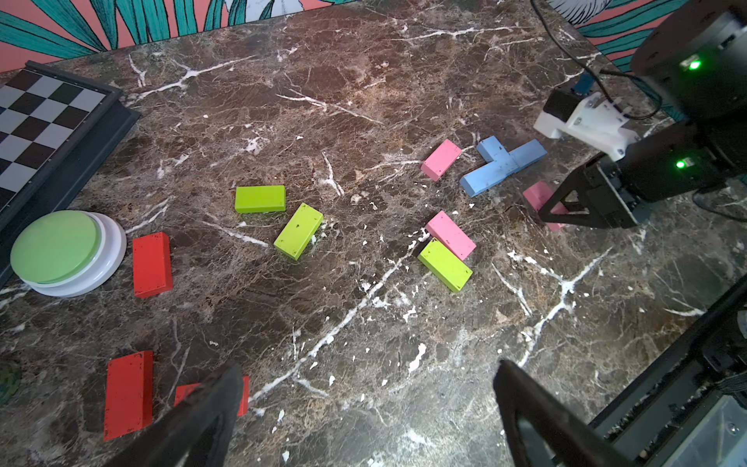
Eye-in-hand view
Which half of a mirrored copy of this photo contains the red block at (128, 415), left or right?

Right.

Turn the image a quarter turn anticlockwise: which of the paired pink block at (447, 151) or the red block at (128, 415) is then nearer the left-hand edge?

The paired pink block.

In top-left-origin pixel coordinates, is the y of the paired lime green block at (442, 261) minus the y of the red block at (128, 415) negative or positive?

Negative.

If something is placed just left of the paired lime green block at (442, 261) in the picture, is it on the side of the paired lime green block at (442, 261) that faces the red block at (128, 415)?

Yes.

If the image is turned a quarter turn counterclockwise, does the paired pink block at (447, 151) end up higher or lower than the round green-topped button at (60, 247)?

Higher.

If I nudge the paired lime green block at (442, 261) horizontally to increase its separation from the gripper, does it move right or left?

Right.

